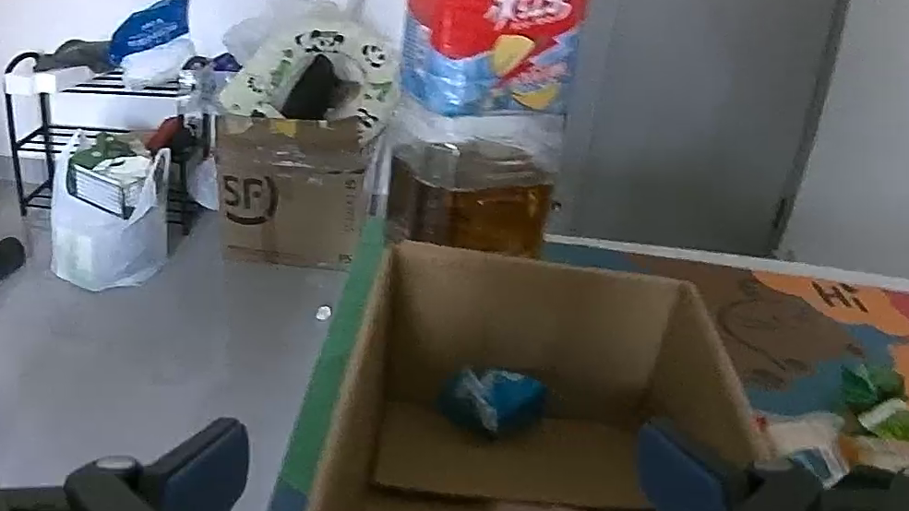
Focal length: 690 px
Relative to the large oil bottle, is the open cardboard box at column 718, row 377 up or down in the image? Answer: down
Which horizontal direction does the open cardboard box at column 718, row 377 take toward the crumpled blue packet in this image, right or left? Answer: left
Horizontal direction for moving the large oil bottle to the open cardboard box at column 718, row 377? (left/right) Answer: right
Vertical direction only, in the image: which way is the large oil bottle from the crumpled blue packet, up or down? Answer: up
